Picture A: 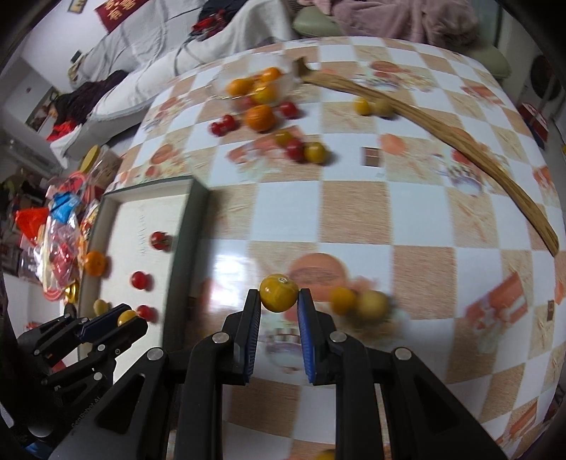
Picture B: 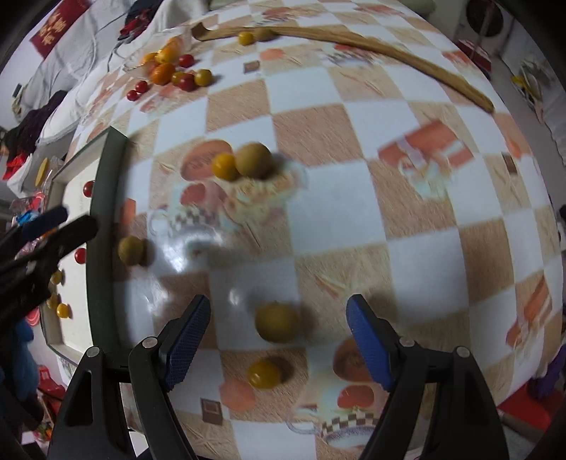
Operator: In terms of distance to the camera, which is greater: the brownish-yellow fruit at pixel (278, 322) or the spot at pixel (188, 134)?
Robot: the spot at pixel (188, 134)
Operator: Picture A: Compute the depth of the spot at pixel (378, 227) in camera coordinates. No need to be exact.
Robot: 178 millimetres
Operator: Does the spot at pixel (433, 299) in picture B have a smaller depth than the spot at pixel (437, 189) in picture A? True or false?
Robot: true
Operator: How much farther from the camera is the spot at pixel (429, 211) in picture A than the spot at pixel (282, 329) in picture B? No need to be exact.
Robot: 46 millimetres
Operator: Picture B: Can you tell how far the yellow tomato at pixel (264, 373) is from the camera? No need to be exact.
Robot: 122 millimetres
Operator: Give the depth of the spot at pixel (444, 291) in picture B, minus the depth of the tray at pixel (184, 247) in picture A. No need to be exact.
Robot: -82 millimetres
